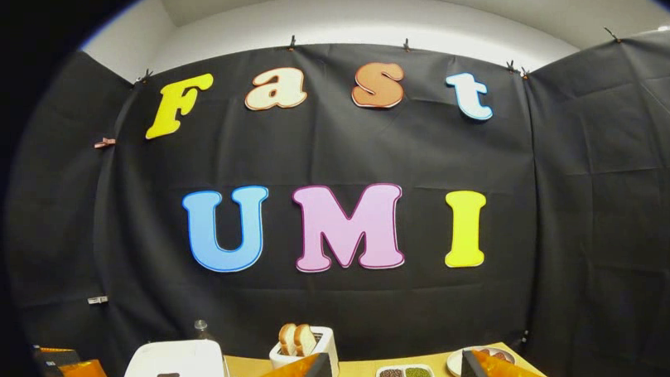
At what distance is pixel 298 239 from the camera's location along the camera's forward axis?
843 mm

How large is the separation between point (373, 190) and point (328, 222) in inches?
7.67

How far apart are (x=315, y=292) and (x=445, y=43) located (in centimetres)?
147.5

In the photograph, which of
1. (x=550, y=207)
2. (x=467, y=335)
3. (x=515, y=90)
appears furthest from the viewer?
(x=515, y=90)

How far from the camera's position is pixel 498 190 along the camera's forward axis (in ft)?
2.987

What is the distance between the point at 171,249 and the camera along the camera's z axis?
0.812 meters

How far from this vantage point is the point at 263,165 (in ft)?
2.946

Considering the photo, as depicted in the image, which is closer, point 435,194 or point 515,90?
point 435,194

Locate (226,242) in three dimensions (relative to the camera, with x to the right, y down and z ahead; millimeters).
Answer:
(-375, 185, 833)

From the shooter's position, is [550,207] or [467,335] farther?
[550,207]

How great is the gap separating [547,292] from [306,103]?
1.293 metres

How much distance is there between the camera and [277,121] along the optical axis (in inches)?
36.95

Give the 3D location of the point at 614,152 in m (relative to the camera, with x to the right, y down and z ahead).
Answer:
(1.012, -0.242, 0.573)

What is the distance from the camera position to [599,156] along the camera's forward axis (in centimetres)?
64.6

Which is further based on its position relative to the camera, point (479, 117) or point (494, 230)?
point (479, 117)

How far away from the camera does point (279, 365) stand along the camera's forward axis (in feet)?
1.486

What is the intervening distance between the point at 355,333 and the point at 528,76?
1.651m

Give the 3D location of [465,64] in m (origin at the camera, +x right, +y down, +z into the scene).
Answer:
(0.584, -0.745, 1.080)

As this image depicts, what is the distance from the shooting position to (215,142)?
910mm

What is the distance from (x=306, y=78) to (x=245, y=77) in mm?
264

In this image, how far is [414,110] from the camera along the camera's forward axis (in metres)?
0.977

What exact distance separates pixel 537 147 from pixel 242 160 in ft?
4.119

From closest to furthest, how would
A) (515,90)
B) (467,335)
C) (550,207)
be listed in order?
(467,335) < (550,207) < (515,90)
